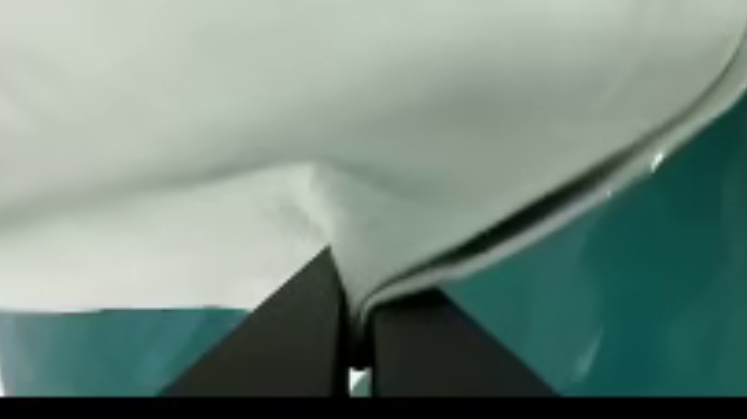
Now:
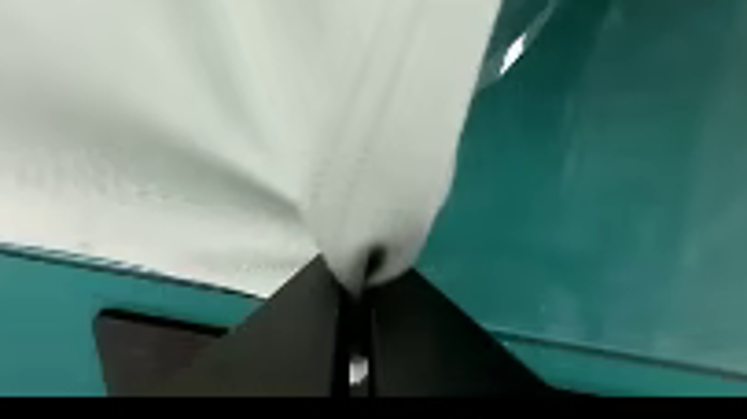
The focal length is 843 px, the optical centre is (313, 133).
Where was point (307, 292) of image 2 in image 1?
on the gripper
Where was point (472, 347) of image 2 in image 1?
on the gripper
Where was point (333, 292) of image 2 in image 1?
on the gripper
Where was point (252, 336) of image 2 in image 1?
on the gripper
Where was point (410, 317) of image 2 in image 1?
on the gripper
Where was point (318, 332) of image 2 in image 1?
on the gripper
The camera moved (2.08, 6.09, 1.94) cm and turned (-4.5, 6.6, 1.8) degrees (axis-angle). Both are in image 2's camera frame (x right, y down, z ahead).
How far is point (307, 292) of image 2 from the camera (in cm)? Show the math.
Match in image 1: it moves with the camera, so can't triangulate
Depth ~ 13.8 cm
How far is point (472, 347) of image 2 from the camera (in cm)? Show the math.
Match in image 1: it moves with the camera, so can't triangulate
Depth ~ 11.7 cm
